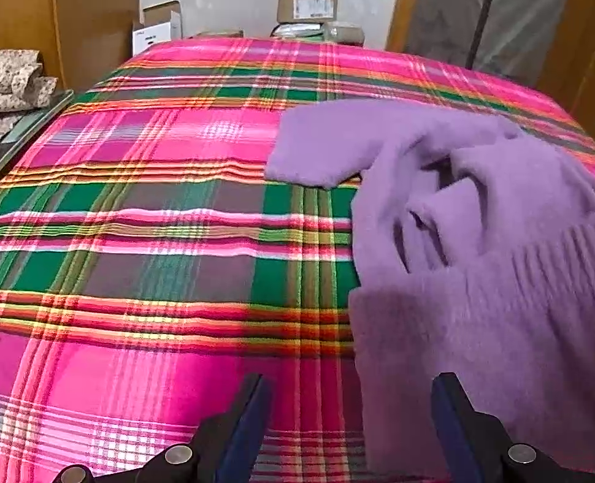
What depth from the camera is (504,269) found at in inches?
4.81

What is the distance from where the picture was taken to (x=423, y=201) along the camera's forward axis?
20.6 centimetres

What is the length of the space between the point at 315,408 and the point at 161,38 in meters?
1.350

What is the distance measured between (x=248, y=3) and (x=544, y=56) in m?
1.420

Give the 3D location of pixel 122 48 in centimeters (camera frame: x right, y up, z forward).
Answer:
(-64.0, 69.2, 112.1)

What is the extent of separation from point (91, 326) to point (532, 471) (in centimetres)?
21.5

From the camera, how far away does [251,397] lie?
0.332 feet

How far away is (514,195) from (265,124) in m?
0.245

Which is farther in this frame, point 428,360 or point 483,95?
point 483,95

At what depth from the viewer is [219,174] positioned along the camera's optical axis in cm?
29.2

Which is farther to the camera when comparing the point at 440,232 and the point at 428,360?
the point at 440,232

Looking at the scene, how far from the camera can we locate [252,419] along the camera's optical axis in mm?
96

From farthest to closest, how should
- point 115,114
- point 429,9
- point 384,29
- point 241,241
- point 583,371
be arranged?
point 429,9, point 384,29, point 115,114, point 241,241, point 583,371

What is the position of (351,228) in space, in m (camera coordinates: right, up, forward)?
(0.036, 0.009, 0.257)

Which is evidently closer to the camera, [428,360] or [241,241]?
[428,360]

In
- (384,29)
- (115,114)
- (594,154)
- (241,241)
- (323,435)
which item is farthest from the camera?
(384,29)

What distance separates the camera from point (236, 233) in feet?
0.809

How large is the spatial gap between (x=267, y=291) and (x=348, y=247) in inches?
2.48

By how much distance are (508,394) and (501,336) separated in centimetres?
2.3

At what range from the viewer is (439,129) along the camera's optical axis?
0.272m

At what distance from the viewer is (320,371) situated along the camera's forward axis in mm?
180

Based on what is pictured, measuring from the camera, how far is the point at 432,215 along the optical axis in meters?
0.200

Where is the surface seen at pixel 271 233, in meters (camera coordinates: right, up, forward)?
(-0.017, 0.006, 0.250)
